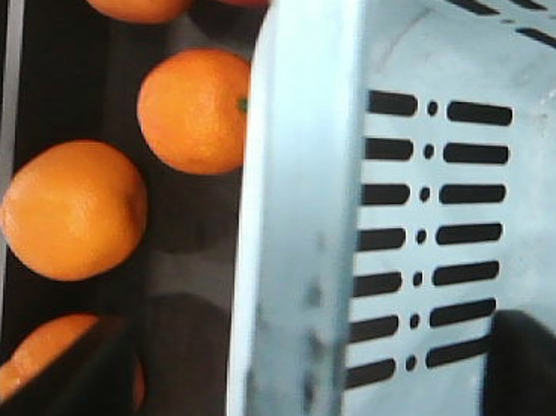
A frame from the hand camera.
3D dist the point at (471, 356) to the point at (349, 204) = 246 mm.
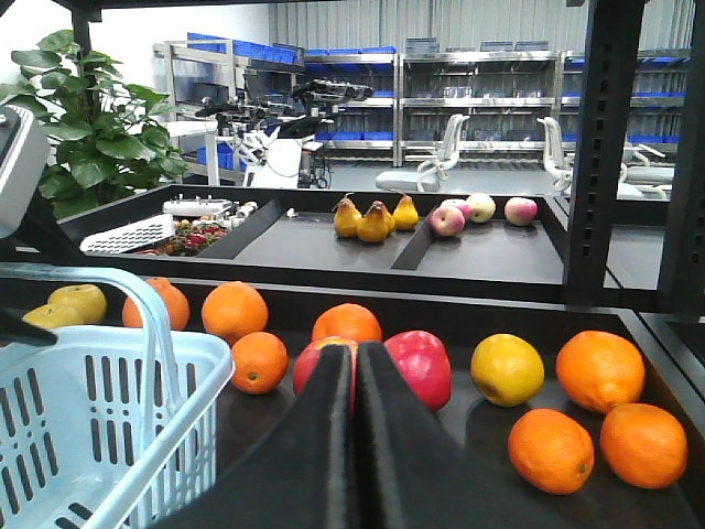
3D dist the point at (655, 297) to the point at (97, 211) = 1212 mm.
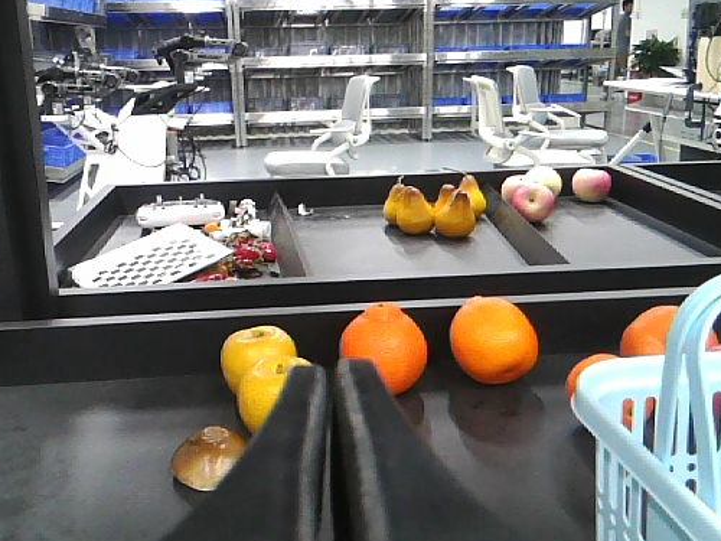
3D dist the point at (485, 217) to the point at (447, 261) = 301 mm.
